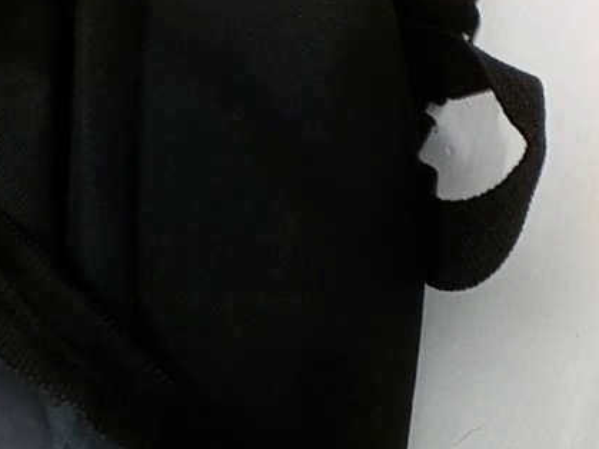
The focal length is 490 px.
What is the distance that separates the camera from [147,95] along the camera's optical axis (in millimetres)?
114

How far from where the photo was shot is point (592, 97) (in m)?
0.14

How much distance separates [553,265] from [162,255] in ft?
0.34

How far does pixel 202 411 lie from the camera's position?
3.92 inches

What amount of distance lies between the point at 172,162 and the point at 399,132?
0.177 feet

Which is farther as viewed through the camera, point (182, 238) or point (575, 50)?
point (575, 50)

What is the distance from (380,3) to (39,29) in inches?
3.60

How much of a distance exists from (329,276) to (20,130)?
8.2 centimetres

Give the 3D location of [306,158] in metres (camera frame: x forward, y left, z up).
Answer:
(0.112, -0.002, 0.015)

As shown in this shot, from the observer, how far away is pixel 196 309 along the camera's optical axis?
0.341 feet

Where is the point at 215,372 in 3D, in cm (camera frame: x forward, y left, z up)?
(10.1, 1.8, -3.2)

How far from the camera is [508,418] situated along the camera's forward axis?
11.8 centimetres

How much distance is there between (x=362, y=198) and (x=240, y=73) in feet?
0.14

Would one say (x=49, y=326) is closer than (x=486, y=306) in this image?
Yes

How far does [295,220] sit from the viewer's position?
11.0 cm

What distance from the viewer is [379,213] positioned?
11.1 centimetres

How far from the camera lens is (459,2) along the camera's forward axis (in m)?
0.12

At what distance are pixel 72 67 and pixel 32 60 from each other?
0.042ft

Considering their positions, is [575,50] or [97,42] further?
[575,50]

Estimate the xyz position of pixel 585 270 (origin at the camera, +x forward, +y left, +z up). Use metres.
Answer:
(0.126, -0.083, -0.013)

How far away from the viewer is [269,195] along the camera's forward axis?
0.362ft
